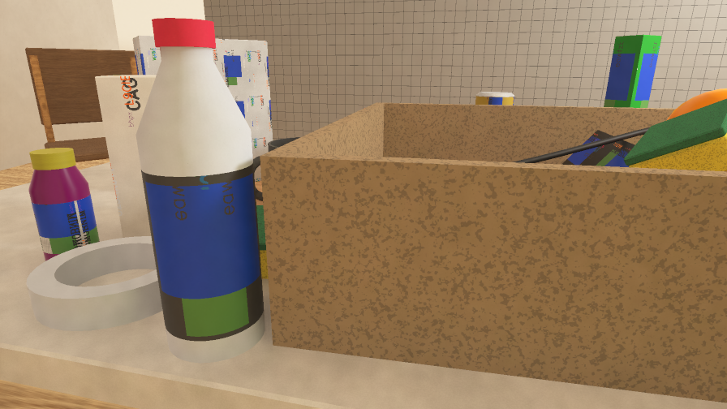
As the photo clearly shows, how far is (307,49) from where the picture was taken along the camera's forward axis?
1.01m

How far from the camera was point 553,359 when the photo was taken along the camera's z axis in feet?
0.77

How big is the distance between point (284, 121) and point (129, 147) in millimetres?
706

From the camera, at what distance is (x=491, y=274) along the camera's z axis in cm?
22.8

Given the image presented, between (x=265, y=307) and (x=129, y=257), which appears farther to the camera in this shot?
(x=129, y=257)

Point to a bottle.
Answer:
(200,200)

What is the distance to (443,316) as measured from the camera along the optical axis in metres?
0.24

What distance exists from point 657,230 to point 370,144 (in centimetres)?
33.7

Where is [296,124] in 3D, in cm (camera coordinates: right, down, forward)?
(-16.8, -20.0, 107.4)

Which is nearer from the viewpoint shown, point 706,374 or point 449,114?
point 706,374

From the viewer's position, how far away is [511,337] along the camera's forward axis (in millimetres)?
236

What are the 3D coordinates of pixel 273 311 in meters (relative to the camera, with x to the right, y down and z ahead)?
(-0.055, 0.065, 0.261)

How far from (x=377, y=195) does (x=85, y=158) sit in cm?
178.4

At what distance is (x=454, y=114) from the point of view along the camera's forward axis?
22.84 inches

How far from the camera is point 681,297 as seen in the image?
0.697 ft

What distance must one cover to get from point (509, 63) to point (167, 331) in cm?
87.7

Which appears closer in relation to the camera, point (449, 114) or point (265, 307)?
point (265, 307)

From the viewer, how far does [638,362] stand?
22.7 cm
